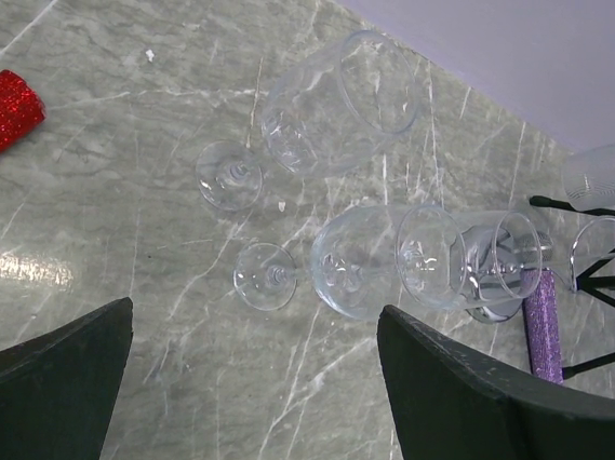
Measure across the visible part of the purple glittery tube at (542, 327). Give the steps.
True span ~ 4.6 cm
Edges: (526, 329), (558, 326)
Span in the image = sqrt((558 - 526)**2 + (329 - 326)**2) = 32 px
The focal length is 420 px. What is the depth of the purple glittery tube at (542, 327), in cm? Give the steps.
Depth = focal length * true span / span in the image = 420 * 4.6 / 32 = 60.4 cm
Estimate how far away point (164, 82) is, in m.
0.38
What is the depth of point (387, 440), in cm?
47.6
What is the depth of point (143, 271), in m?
0.35
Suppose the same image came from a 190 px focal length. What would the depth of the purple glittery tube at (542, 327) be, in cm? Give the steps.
Depth = focal length * true span / span in the image = 190 * 4.6 / 32 = 27.3 cm
